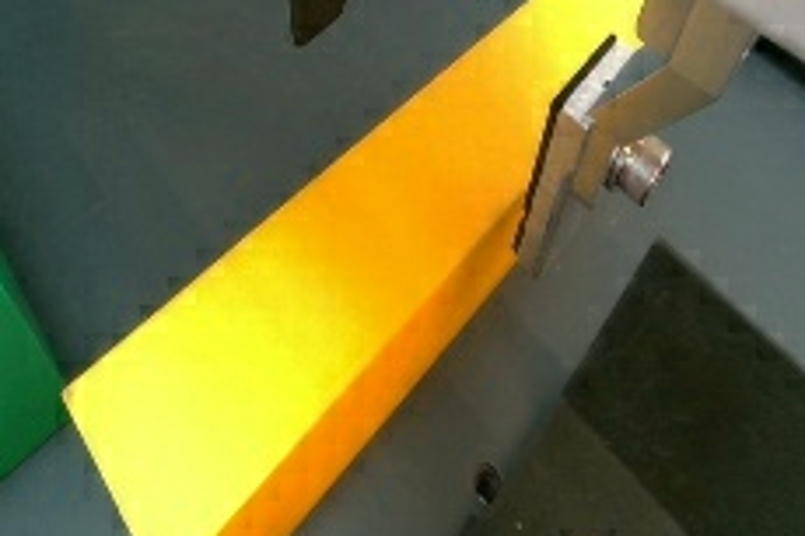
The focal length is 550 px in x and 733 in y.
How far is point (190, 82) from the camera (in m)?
0.20
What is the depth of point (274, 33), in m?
0.22
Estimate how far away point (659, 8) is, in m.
0.09
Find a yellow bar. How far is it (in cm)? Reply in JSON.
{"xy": [215, 429], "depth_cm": 10.5}
